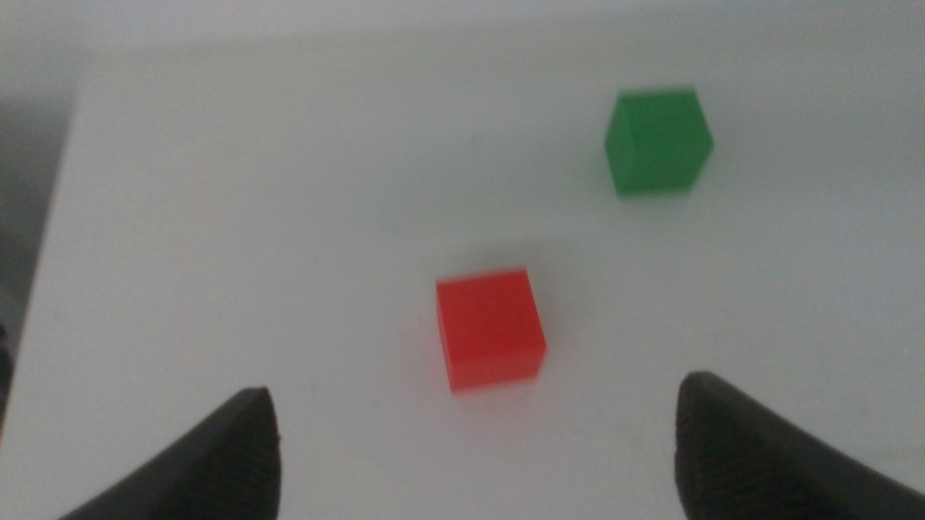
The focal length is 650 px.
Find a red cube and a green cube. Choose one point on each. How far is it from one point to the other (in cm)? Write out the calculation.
Red cube: at (492, 331), depth ≈ 33.2 cm
Green cube: at (658, 140), depth ≈ 40.6 cm
Difference in the image plane ≈ 15.3 cm
Depth difference = 40.6 − 33.2 = 7.4 cm
Total distance = √(difference in the image plane² + depth difference²) = √(15.3² + 7.4²) = 17.0 cm
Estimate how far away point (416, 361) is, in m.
0.378
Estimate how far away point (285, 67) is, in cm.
50.5
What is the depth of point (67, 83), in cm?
52.6
